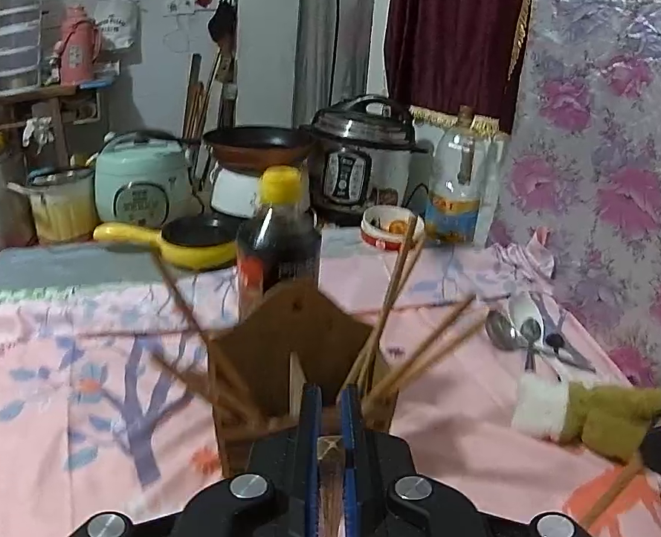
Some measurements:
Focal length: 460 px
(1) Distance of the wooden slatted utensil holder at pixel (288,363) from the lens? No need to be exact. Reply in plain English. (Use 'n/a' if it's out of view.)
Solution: Somewhere near 37 cm.
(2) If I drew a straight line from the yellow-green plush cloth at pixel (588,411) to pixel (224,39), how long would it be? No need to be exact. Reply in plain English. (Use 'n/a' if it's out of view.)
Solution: Somewhere around 231 cm.
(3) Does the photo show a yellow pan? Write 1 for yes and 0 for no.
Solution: 1
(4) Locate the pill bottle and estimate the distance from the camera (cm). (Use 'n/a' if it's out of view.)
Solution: n/a
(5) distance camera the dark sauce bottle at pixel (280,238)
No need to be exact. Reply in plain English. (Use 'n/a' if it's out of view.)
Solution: 38 cm from the camera.
